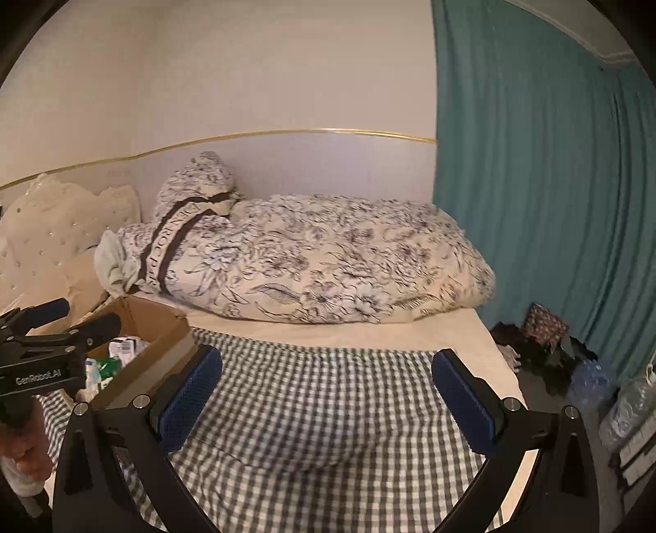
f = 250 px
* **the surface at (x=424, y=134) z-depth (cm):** 105.8
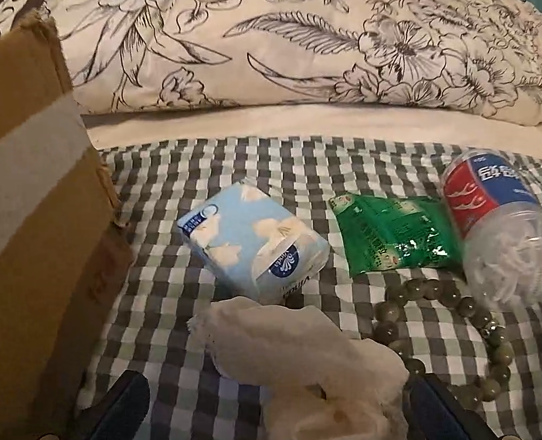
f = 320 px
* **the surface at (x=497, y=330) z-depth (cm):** 13.9
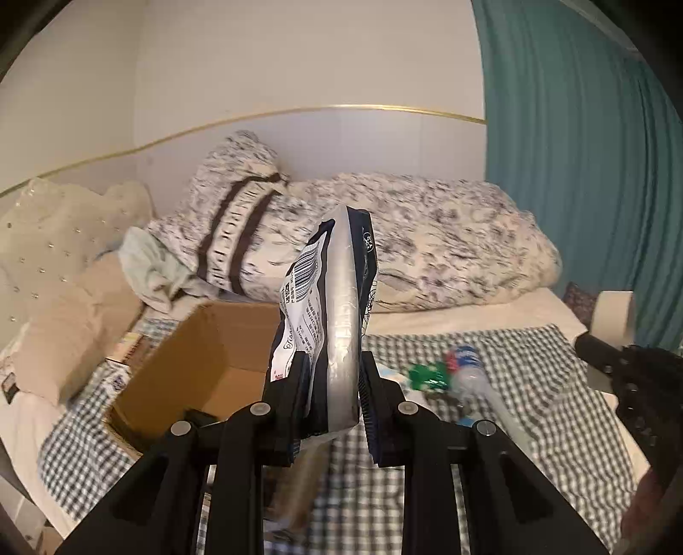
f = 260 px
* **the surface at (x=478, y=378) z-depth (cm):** 36.3
